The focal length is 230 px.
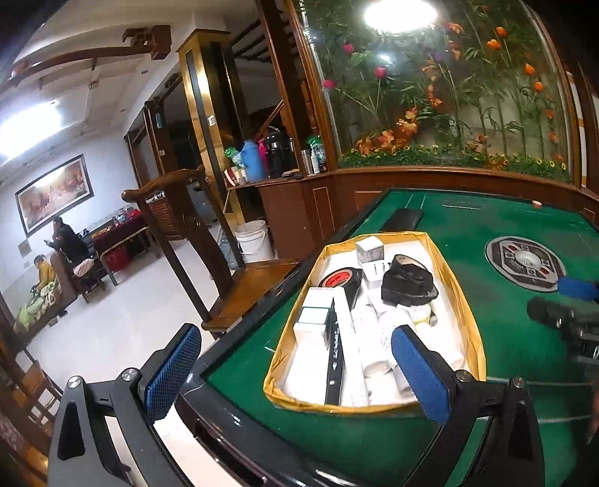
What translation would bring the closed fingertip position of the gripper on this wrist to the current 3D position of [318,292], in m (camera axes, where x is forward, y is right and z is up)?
(0.150, 0.029, -0.006)

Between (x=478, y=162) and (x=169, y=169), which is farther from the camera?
(x=169, y=169)

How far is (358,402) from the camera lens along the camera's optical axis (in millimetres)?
159

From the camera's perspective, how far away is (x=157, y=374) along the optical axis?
0.064 meters

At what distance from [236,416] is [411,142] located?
1521 millimetres

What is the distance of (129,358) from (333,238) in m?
1.754

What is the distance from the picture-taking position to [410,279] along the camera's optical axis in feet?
0.747

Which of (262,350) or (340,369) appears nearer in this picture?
(340,369)

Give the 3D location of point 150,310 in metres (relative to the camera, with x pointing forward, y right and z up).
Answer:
(1.832, -1.383, -0.489)

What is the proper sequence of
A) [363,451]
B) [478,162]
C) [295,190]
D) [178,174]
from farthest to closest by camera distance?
[295,190] > [478,162] > [178,174] > [363,451]

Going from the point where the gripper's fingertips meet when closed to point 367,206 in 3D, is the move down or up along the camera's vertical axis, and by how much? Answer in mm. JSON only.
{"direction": "up", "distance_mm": 181}

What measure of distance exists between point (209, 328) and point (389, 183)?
1.286 meters

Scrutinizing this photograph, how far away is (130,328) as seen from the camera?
162.2cm

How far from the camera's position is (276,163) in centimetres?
165.0

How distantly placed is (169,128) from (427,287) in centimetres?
425.2

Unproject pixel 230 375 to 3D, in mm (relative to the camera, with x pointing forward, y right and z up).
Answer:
(231, -75, -133)

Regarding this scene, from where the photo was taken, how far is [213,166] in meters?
2.060

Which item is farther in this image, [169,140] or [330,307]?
[169,140]

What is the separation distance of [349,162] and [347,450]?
5.237 feet

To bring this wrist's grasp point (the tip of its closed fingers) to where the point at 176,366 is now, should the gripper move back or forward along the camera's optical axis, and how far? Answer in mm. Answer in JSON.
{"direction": "back", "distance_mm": 55}

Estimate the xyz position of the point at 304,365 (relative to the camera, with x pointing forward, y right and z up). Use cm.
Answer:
(22.2, 1.0, -11.1)

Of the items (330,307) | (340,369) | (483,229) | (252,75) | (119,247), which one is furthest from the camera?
(119,247)

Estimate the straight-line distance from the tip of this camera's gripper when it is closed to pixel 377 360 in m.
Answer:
0.103

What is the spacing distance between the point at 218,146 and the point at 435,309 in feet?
7.123

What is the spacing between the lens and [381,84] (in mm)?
1050

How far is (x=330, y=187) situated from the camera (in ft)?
5.108

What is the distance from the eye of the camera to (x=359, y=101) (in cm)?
120.2
